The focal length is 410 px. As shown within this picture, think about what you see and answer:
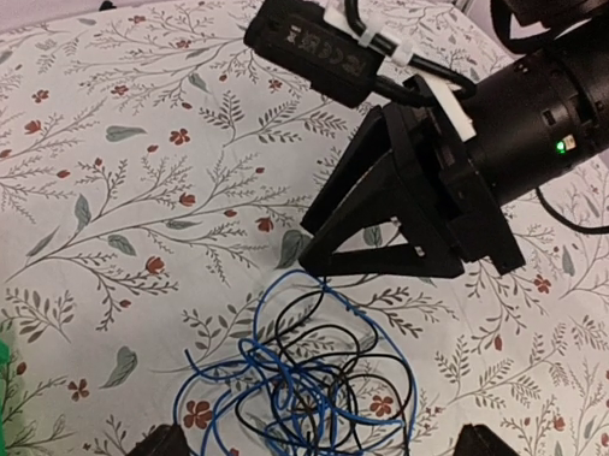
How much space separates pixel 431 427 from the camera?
8.61 inches

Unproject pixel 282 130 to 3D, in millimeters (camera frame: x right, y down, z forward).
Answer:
(-18, -78, 324)

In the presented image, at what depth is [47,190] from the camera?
25.0 cm

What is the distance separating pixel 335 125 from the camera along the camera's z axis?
1.120 feet

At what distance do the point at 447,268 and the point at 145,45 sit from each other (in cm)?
34.5

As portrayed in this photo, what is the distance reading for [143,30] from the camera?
1.212 feet

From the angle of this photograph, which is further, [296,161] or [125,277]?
[296,161]

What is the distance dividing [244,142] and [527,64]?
212mm

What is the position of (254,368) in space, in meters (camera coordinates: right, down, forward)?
(-0.028, 0.078, 0.219)

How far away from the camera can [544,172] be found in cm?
15.5

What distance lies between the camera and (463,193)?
140 mm

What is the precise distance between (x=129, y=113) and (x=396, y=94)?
231 mm

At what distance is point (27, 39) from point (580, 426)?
0.616 metres

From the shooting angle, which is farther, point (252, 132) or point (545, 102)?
point (252, 132)

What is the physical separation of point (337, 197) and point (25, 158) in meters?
0.236

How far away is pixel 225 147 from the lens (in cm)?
30.3

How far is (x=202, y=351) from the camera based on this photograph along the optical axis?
0.218 metres

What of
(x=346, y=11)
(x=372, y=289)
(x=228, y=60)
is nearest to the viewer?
(x=346, y=11)

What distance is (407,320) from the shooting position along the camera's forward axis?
25.6 centimetres

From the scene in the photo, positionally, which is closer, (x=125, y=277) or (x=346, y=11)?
(x=346, y=11)

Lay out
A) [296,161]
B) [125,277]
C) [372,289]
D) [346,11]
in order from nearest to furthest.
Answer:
[346,11], [125,277], [372,289], [296,161]

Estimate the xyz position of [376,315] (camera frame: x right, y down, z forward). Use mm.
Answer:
(45, 56, 253)

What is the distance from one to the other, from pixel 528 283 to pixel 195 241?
256mm
